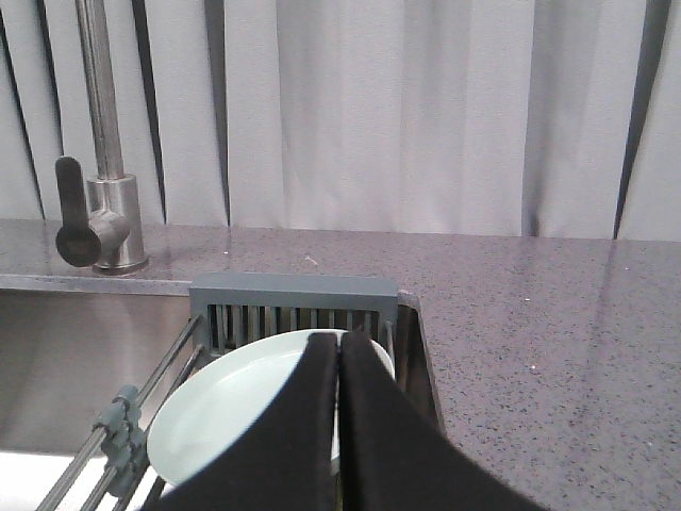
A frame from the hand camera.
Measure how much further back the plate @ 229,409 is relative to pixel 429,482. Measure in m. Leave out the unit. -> 0.337
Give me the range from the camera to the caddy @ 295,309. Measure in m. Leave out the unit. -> 0.483
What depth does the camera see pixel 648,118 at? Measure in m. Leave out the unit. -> 0.589
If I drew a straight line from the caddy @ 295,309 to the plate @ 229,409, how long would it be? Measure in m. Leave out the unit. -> 0.114
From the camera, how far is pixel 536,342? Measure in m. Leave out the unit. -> 0.415
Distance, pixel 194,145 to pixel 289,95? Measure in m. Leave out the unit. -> 0.126
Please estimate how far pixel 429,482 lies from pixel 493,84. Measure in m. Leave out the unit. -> 0.589
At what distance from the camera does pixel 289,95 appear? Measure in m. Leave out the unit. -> 0.614
